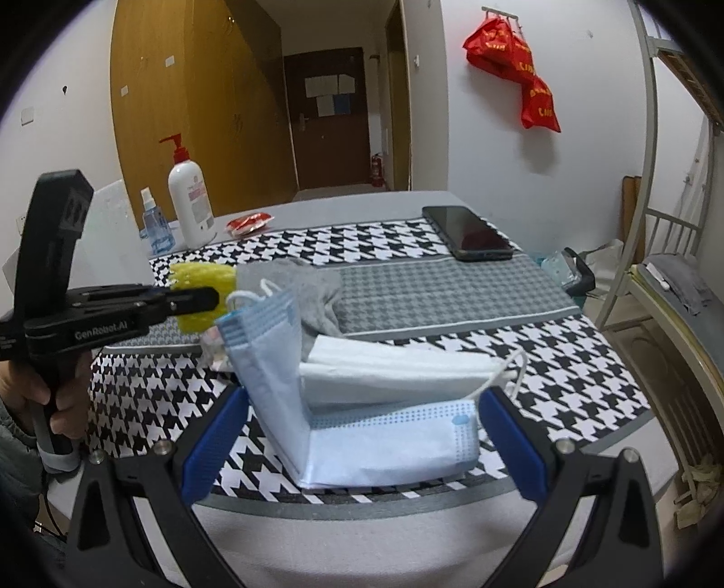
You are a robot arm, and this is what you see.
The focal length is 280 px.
The spray bottle near column 155, row 226 is how far from the camera in centimetres?
Answer:
Somewhere near 39.5cm.
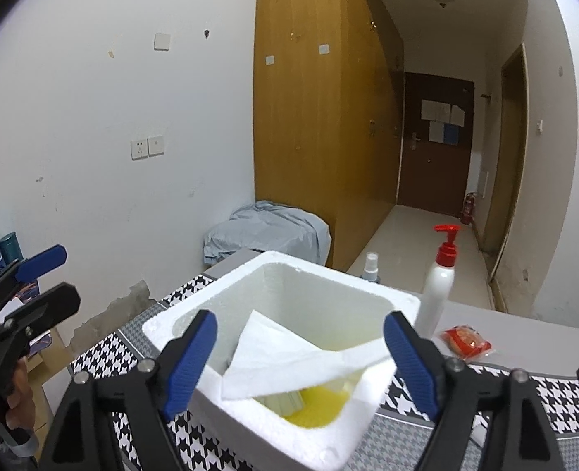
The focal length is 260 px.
The foam box near column 253, row 419 is how far from the camera in centimetres?
Answer:
Somewhere near 10.9cm.
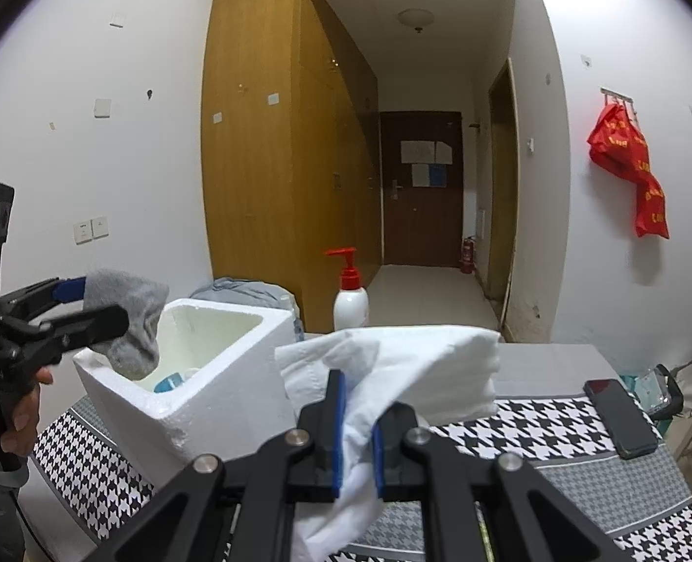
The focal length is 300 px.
The sock near column 135, row 321 is how far from the camera in centimetres?
Answer:
Somewhere near 20.3cm.
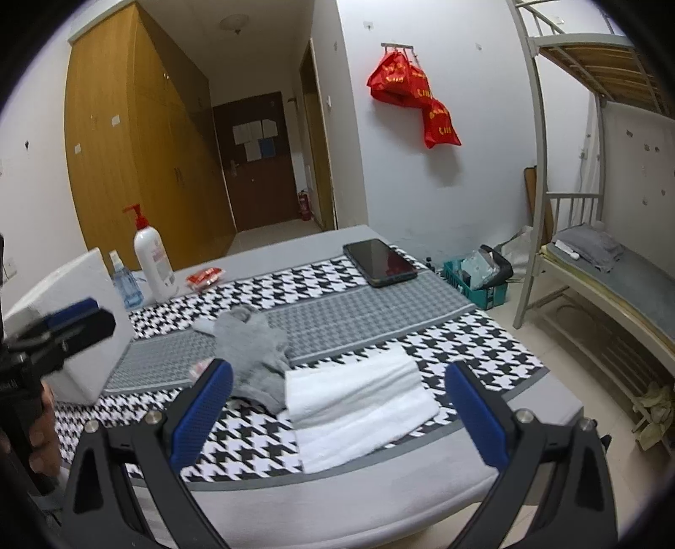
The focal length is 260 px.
The small blue spray bottle near column 125, row 284 is how far from the camera in centimetres?
Answer:
Somewhere near 41.1cm.
